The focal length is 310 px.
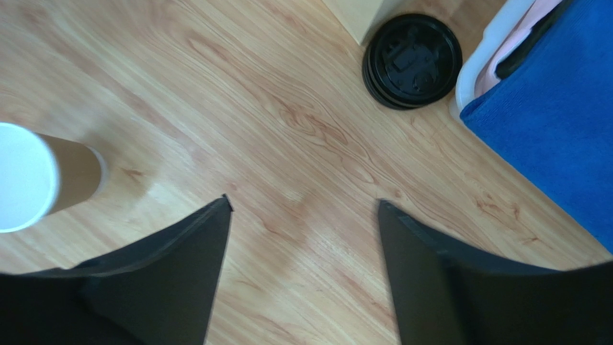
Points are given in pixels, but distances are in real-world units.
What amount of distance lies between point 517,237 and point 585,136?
0.187 m

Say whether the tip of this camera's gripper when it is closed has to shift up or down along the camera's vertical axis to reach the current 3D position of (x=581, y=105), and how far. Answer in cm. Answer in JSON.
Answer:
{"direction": "up", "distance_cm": 6.2}

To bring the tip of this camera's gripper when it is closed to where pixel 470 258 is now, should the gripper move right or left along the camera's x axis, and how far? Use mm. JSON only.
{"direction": "right", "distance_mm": 43}

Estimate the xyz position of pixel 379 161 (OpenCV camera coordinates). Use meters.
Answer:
(0.086, -0.011, 0.346)

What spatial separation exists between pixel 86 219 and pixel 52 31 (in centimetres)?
20.5

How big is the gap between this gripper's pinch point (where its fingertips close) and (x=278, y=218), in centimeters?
20.1

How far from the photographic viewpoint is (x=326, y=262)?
349 mm

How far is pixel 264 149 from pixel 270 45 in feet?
0.371

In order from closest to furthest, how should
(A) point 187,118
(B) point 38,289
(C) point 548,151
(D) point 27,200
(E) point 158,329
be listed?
(B) point 38,289
(E) point 158,329
(C) point 548,151
(D) point 27,200
(A) point 187,118

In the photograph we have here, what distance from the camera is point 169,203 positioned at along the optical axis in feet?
1.119

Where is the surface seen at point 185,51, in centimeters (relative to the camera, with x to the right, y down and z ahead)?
(-12.8, -13.0, 33.4)

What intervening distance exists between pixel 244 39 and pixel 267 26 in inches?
1.14

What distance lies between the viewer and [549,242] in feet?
1.168

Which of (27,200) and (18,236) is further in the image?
(18,236)

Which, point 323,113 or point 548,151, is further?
point 323,113

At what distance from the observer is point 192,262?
4.04 inches

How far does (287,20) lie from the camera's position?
13.21 inches

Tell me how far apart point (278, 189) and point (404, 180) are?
14.2cm

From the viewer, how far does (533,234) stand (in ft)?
1.165

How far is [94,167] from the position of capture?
312 millimetres

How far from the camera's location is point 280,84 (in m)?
0.339

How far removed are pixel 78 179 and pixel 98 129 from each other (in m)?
0.079

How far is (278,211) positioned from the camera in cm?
34.5

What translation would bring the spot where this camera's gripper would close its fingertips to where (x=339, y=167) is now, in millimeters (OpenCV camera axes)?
(41, -22, 195)

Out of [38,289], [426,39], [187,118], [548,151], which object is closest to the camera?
[38,289]

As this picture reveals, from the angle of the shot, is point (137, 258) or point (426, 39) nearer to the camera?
point (137, 258)

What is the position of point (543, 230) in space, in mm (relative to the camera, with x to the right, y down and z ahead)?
(280, 69, 355)
